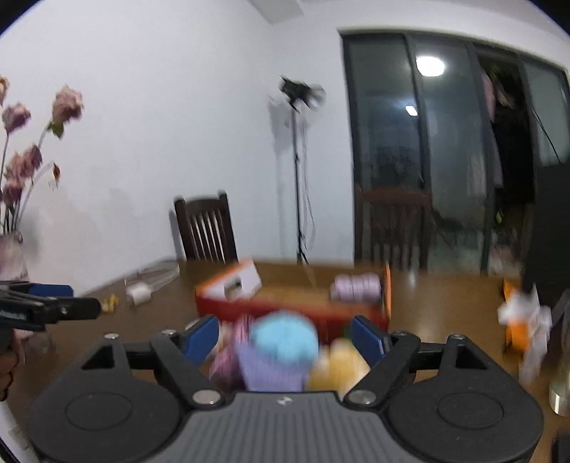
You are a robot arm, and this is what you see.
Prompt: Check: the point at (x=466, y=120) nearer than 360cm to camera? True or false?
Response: true

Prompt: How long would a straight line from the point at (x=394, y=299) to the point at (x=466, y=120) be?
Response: My estimate is 196.2cm.

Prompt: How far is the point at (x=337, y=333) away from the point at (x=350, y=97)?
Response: I'd say 199.9cm.

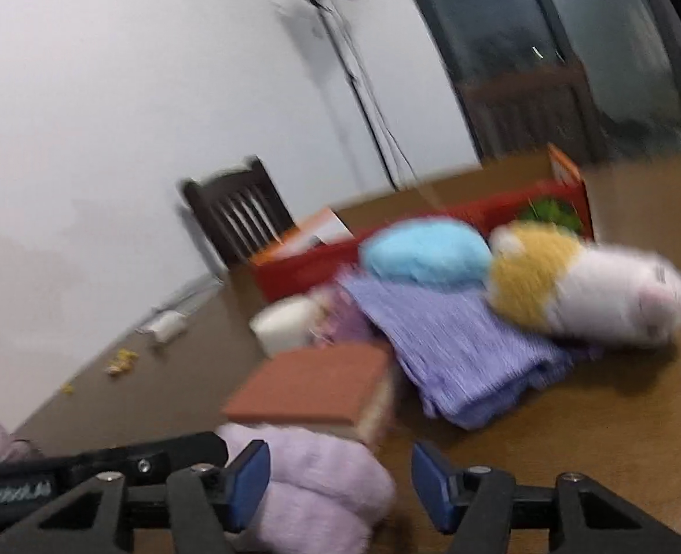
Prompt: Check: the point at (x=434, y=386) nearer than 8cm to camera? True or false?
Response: false

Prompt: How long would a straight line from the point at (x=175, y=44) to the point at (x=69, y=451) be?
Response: My estimate is 120.0cm.

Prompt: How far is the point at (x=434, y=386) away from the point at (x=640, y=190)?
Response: I'd say 43.2cm.

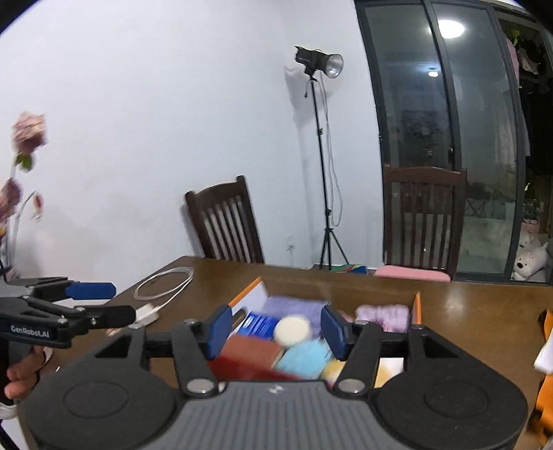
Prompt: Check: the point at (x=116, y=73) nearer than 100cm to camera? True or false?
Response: true

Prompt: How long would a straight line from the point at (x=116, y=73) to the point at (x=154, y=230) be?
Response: My estimate is 58.0cm.

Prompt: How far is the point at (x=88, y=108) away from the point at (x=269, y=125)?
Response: I'd say 110.2cm.

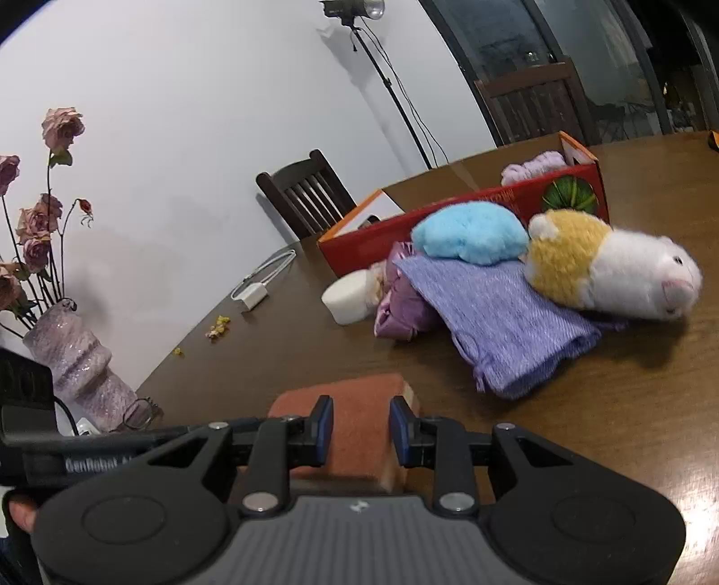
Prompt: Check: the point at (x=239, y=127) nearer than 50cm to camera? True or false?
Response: false

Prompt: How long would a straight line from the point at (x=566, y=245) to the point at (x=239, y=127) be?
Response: My estimate is 108.6cm.

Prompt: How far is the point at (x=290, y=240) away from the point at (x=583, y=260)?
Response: I'd say 98.0cm.

